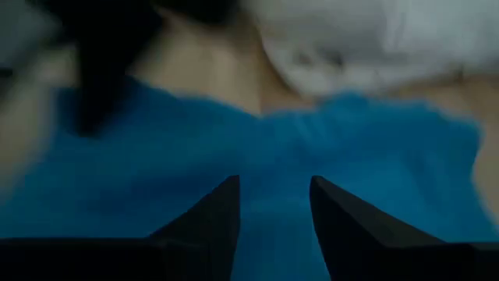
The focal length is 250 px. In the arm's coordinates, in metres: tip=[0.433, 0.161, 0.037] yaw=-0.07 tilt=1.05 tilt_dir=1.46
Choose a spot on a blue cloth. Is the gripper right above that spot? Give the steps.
Blue cloth: at (273, 156)
Going straight down, the gripper lands at: (263, 227)
Offset right in the picture ≈ 0.008 m
Offset up in the picture ≈ 0.052 m
Picture right, in the arm's axes = (cos(yaw), sin(yaw)) = (cos(-0.07), sin(-0.07)) = (0.998, -0.070)
Picture up, in the arm's axes = (-sin(yaw), cos(yaw)) = (0.070, 0.998)
Move = offset right · picture right + offset up · picture up = 0.008 · (0.998, -0.070) + 0.052 · (0.070, 0.998) = (0.012, 0.051) m
New position = tip + move = (0.433, 0.161) + (0.012, 0.051) = (0.445, 0.212) m
Distance to move = √(0.012² + 0.051²) = 0.052 m
Lined up (within 0.02 m)? 0.052 ≥ 0.02, so no
